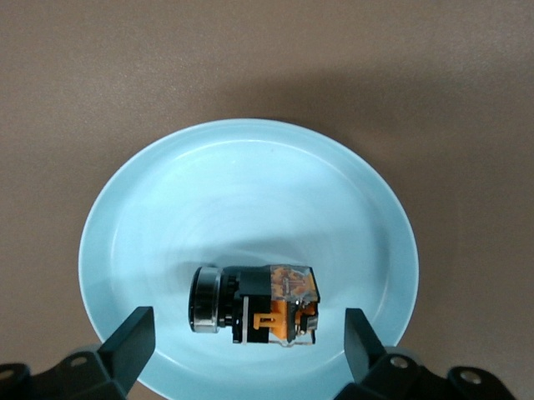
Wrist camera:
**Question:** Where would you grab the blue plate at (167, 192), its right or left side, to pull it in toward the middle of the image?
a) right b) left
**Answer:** a) right

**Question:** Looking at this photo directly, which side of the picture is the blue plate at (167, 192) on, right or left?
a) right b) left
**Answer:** b) left

